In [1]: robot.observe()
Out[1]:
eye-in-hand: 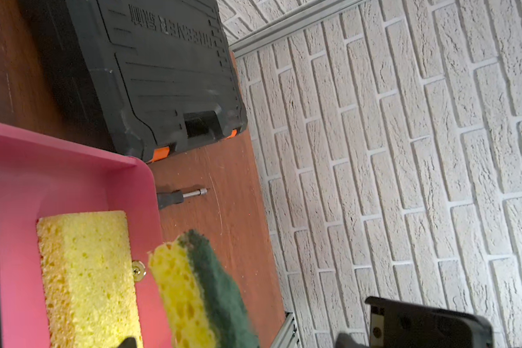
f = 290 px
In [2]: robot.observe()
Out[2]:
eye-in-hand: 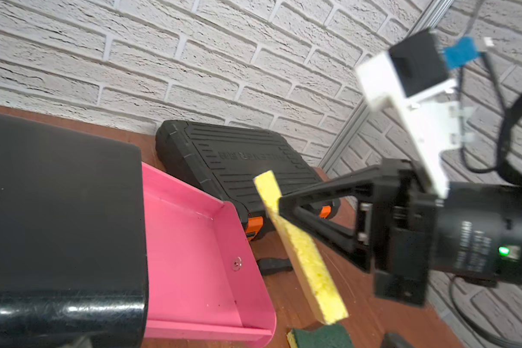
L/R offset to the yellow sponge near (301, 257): 5.2 cm to the right
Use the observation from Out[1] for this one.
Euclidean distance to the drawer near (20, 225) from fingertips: 13.5 cm
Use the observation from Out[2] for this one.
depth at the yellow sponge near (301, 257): 24.0 cm
